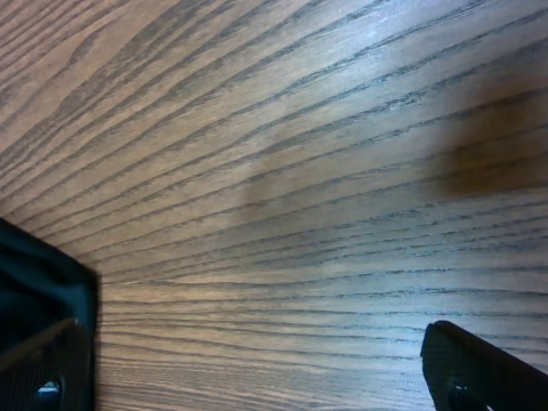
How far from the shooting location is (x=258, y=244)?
0.161 m

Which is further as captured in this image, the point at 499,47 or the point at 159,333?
the point at 159,333

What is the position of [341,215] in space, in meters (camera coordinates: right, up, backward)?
(0.025, -0.004, -0.142)

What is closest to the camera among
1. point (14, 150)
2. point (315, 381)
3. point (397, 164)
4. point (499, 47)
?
point (499, 47)

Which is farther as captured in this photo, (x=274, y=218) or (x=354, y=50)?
(x=274, y=218)

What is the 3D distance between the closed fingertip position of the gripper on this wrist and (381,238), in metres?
0.067

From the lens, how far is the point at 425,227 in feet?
0.433

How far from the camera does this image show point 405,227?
0.135 metres

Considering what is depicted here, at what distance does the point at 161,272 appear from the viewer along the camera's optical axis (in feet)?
0.619

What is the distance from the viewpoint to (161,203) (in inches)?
6.81

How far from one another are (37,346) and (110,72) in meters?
0.125

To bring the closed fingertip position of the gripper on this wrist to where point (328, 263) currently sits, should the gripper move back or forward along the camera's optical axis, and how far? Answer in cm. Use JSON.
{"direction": "forward", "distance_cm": 5.6}

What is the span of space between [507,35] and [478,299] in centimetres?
8.6

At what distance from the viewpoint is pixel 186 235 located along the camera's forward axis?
174 mm

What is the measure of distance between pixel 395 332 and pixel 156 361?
0.141 metres

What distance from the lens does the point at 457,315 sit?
0.455ft

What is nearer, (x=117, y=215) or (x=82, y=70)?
(x=82, y=70)

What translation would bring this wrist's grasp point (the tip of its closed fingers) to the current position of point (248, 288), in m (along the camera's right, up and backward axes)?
(-0.007, -0.004, -0.076)

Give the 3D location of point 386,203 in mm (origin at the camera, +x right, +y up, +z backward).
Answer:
(40, 1, -134)

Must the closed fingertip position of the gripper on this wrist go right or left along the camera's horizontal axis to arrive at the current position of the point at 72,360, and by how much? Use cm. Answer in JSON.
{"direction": "left", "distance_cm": 4.3}

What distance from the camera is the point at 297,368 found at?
0.578 ft

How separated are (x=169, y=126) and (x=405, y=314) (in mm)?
123

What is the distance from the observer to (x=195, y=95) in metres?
0.147

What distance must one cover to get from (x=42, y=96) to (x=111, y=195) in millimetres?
60

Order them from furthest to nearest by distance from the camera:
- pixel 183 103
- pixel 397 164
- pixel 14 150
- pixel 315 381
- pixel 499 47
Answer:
1. pixel 14 150
2. pixel 315 381
3. pixel 183 103
4. pixel 397 164
5. pixel 499 47

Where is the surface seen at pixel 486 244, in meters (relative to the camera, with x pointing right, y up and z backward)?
(0.071, -0.013, -0.127)

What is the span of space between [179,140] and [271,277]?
7.2 cm
